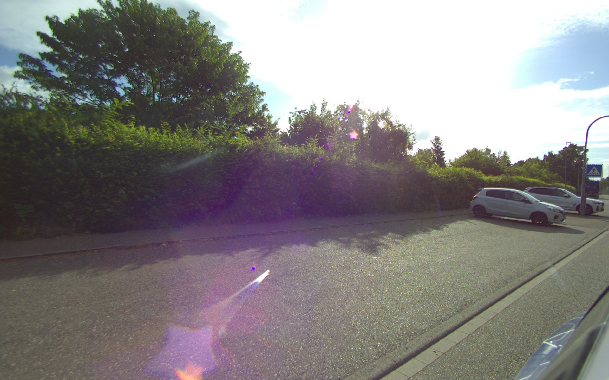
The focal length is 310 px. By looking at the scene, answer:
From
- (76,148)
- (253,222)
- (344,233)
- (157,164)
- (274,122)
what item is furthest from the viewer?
(274,122)

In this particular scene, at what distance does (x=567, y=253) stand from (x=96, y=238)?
10.8 m

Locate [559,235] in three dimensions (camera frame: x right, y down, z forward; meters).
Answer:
(8.85, 1.62, 10.75)

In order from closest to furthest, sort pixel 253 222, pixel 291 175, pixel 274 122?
1. pixel 253 222
2. pixel 291 175
3. pixel 274 122

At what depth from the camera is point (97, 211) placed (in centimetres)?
696

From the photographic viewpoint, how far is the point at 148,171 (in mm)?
7760

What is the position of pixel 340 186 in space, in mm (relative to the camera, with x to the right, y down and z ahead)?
(1546, -6, 12181)

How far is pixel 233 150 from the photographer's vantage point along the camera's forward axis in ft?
31.7

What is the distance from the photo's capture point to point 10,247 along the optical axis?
5462 millimetres

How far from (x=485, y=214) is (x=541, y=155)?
1834 inches

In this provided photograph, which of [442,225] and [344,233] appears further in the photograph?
[442,225]

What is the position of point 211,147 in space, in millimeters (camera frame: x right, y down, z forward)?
(-2605, -1107, 9199)

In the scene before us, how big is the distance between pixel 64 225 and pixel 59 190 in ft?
2.48

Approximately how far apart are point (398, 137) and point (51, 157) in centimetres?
1680

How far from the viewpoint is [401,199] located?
594 inches

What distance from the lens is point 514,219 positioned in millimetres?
14681

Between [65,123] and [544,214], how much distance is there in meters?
17.6

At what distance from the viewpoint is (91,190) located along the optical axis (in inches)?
276

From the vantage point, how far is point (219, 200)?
8.94 m

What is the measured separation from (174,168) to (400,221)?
8153 millimetres

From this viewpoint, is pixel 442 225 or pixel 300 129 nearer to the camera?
pixel 442 225

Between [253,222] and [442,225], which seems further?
[442,225]

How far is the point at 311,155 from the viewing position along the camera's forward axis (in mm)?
12006
